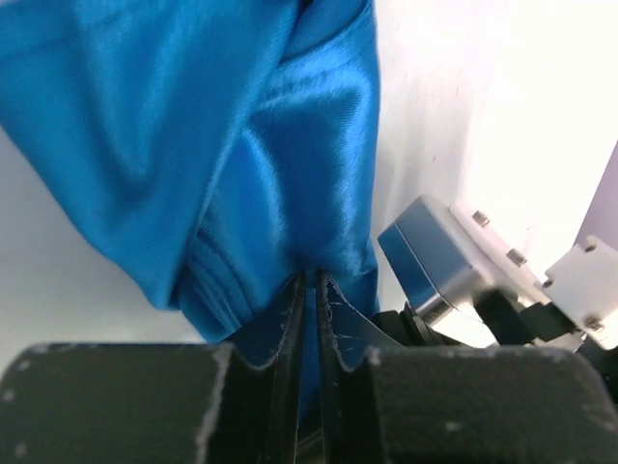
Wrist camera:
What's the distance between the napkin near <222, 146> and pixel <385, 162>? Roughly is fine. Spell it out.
Eighty-eight millimetres
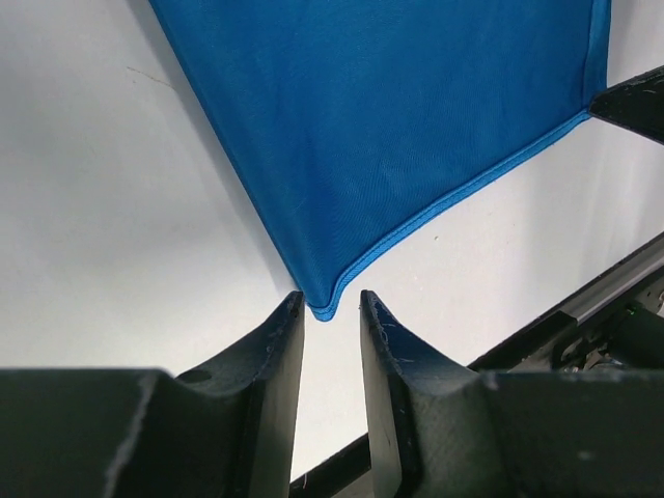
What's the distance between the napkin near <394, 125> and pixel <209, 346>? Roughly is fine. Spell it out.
One hundred thirty-nine millimetres
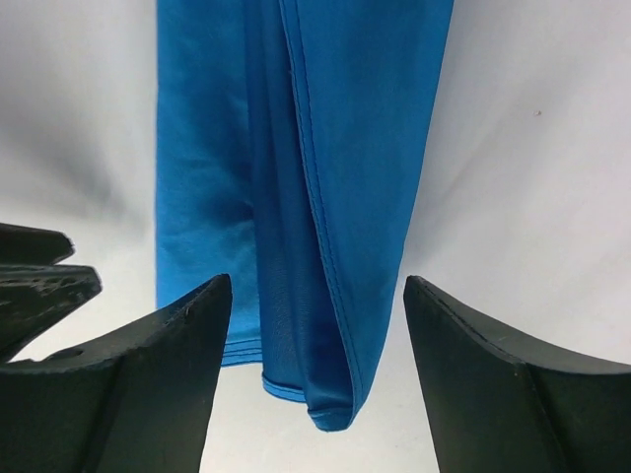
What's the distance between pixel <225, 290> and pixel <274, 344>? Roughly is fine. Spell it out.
Thirty-seven millimetres
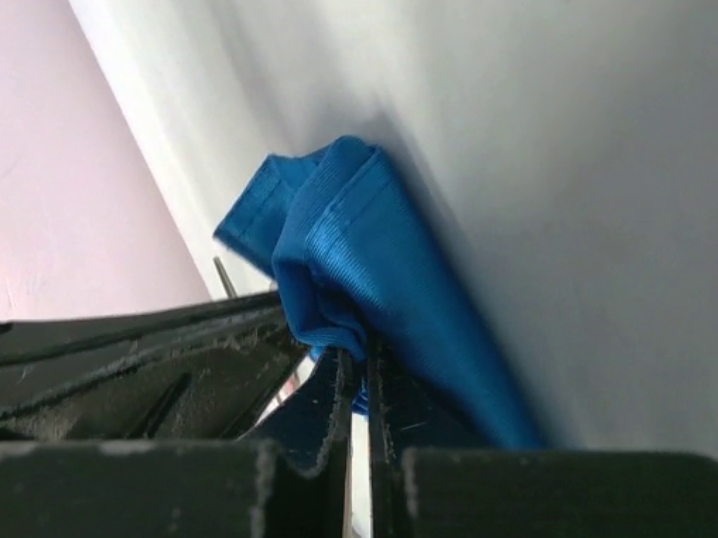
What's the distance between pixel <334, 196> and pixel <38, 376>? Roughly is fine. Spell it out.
Eighty millimetres
